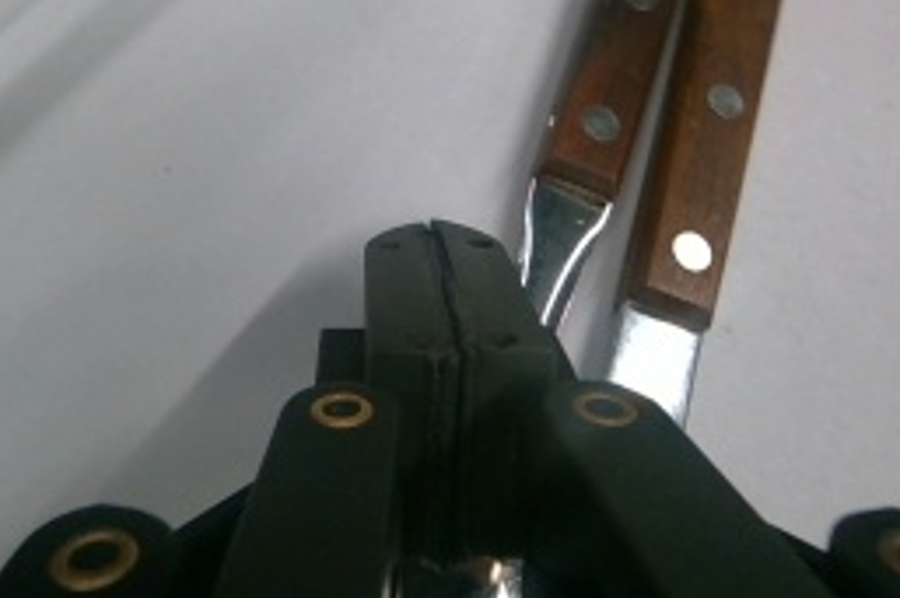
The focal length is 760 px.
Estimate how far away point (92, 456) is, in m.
0.10
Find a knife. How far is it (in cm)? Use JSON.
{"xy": [688, 194], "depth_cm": 11.4}
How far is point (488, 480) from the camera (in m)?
0.08
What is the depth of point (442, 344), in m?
0.08
